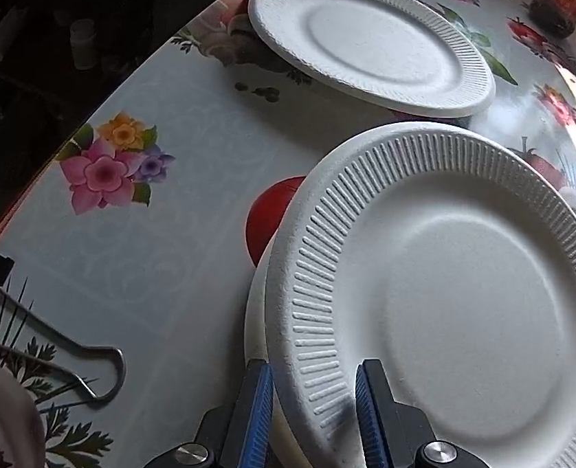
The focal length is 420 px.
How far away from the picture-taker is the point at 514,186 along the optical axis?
180mm

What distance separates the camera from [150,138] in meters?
0.196

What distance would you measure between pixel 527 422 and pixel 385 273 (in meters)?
0.084

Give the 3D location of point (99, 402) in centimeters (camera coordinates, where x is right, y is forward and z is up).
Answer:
(-7.0, 13.4, -6.0)

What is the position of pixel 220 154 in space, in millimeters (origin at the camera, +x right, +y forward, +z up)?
(-33, 200, 38)

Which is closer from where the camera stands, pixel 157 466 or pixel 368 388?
pixel 157 466

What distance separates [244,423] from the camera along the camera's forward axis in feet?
0.292

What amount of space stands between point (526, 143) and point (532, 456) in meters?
0.220

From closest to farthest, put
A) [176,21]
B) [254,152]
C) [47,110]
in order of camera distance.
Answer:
[254,152], [176,21], [47,110]

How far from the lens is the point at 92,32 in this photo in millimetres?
539

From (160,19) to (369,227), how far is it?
0.350 metres

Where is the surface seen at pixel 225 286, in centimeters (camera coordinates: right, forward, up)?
(-2.5, 16.8, -2.1)

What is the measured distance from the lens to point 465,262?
0.163m

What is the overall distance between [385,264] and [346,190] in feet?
0.101

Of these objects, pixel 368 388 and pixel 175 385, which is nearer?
pixel 368 388

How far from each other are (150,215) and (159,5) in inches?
11.41

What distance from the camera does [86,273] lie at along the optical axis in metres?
0.158

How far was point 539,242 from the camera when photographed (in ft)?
0.578

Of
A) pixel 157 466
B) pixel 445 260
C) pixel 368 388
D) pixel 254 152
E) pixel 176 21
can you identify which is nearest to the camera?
pixel 157 466

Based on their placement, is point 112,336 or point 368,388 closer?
point 368,388

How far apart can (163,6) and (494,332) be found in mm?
393

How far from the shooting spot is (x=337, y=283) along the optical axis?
0.461 ft

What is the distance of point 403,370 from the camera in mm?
136
